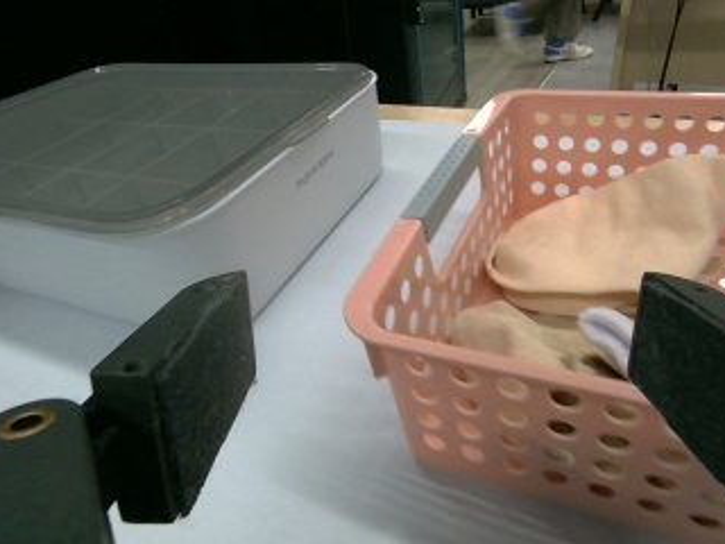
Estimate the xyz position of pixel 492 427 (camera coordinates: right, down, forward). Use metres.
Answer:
(0.043, 0.051, 0.160)

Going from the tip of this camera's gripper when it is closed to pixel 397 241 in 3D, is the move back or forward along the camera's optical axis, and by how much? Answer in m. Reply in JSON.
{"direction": "forward", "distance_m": 0.076}

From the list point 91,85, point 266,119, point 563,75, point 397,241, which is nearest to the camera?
point 397,241

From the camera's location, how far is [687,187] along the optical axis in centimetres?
22.6

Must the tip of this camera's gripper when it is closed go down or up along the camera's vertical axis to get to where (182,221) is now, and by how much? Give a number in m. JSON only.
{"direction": "up", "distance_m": 0.032}

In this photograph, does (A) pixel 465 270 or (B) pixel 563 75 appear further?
(B) pixel 563 75

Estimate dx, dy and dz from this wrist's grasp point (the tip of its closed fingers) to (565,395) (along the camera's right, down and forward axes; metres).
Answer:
(0.041, 0.027, 0.026)

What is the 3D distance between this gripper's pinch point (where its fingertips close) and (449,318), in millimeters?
122

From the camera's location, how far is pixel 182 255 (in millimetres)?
241

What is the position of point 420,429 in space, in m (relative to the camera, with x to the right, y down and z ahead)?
(0.022, 0.059, 0.183)

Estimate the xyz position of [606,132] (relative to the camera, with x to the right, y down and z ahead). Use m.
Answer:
(0.140, -0.080, 0.271)

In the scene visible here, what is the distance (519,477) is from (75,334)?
0.268 m

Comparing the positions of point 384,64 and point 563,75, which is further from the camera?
point 563,75

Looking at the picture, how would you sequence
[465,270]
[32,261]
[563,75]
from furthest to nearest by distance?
[563,75], [32,261], [465,270]

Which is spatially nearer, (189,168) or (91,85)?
(189,168)

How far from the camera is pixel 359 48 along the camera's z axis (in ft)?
4.676

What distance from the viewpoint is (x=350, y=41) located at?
1.402m

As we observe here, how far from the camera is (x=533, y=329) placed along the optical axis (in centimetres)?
20.6

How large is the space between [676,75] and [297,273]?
54.80 inches

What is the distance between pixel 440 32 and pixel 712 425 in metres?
1.928

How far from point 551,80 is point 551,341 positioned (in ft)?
8.178

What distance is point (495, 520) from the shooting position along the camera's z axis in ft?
0.589

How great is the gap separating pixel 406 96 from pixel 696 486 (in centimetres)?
158.1

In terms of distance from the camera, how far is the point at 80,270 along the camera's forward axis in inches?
11.07

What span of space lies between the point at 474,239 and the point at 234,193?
12.3 cm

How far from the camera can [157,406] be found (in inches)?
2.66

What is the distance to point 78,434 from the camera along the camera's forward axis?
0.062m
